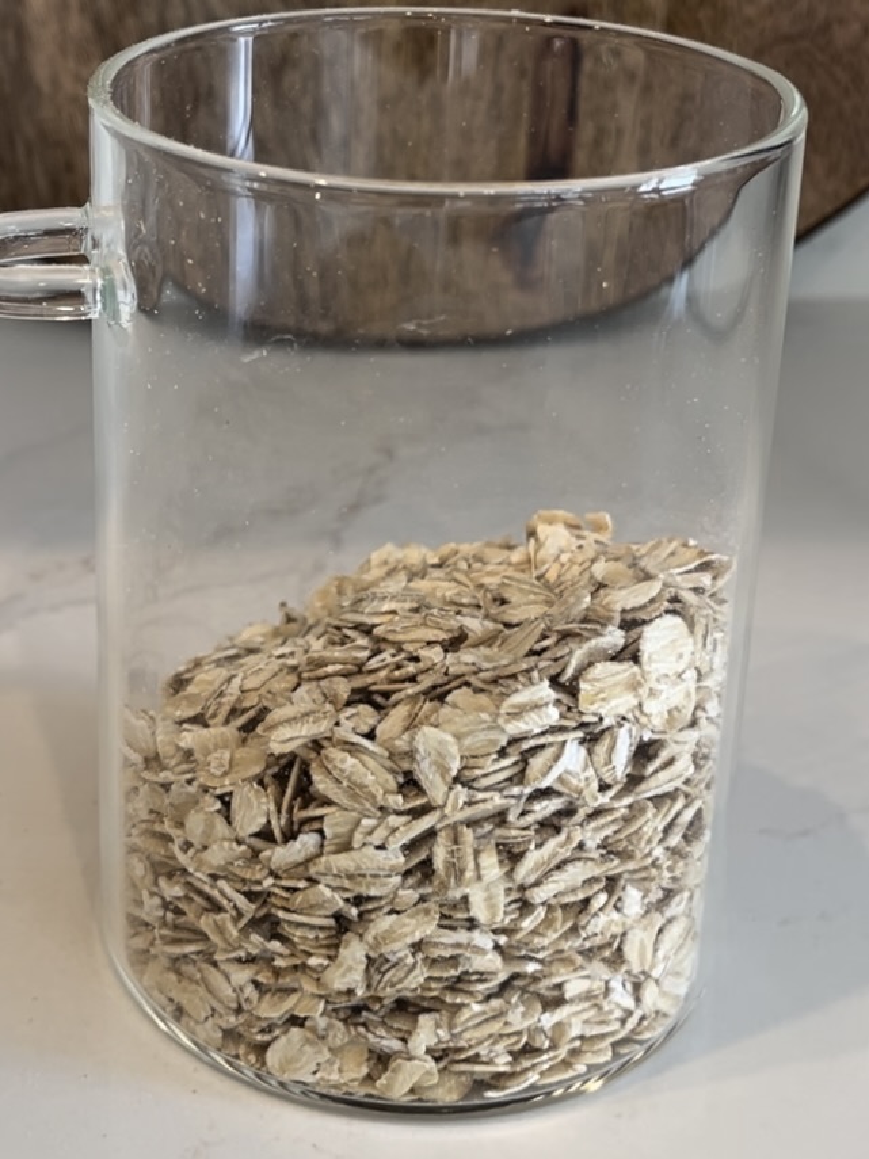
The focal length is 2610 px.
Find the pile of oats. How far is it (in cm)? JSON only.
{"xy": [438, 816], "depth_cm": 30.5}
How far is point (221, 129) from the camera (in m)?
0.34
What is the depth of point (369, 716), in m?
0.31
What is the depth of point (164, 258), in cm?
30.7
